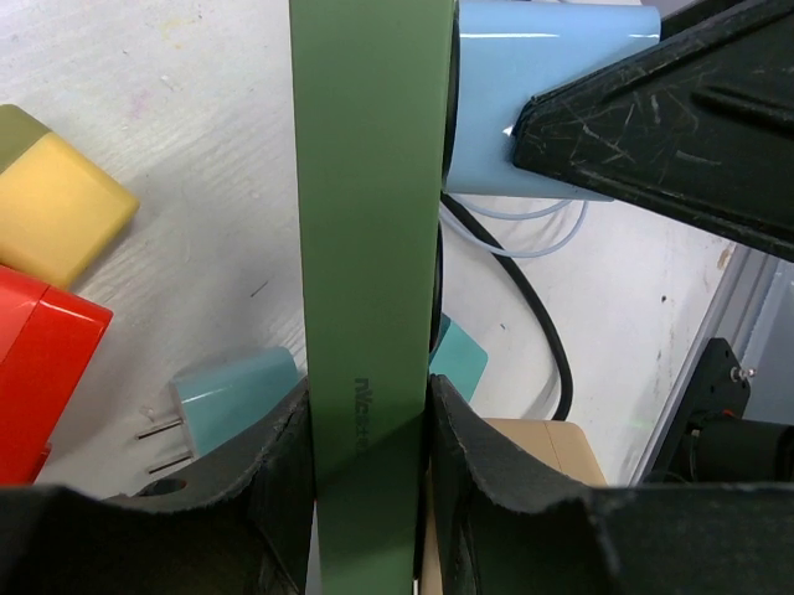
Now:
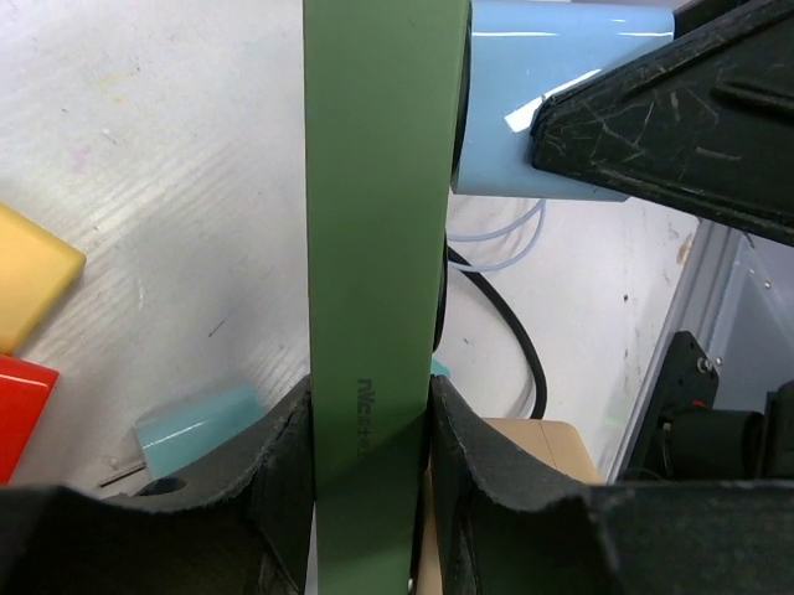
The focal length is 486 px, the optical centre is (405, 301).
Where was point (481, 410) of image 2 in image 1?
[512, 398]
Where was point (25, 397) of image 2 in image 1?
[81, 333]
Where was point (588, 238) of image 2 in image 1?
[631, 234]
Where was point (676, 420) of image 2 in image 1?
[705, 428]
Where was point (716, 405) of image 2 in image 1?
[746, 416]
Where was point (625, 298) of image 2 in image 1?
[663, 298]
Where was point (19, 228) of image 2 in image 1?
[78, 166]
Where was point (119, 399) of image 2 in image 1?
[160, 351]
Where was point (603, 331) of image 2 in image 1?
[638, 330]
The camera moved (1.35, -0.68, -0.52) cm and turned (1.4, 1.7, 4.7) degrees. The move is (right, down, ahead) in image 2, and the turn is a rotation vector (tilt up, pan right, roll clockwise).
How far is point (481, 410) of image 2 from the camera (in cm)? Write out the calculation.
Match in image 1: (512, 398)
Lens distortion: small
Corrected for the turn = (512, 398) rotated by (-1.4, -1.7, -4.7) degrees = (506, 401)
Disparity in x = 506 − 481 = 25 px
Pixels from centre = 506 − 405 = 101 px
Depth = (focal length × move right − pixels from centre × move ahead) ÷ disparity = (486 × 1.35 − 101 × (-0.52)) ÷ 25 = (656.1 − (-52.52)) ÷ 25 = 708.62 ÷ 25 = 28.3 cm
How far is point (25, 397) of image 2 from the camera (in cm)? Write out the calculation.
Match in image 1: (81, 333)
Lens distortion: small
Corrected for the turn = (81, 333) rotated by (-1.4, -1.7, -4.7) degrees = (63, 373)
Disparity in x = 63 − 25 = 38 px
Pixels from centre = 63 − 405 = -342 px
Depth = (focal length × move right − pixels from centre × move ahead) ÷ disparity = (486 × 1.35 − (-342) × (-0.52)) ÷ 38 = (656.1 − 177.84) ÷ 38 = 478.26 ÷ 38 = 12.6 cm
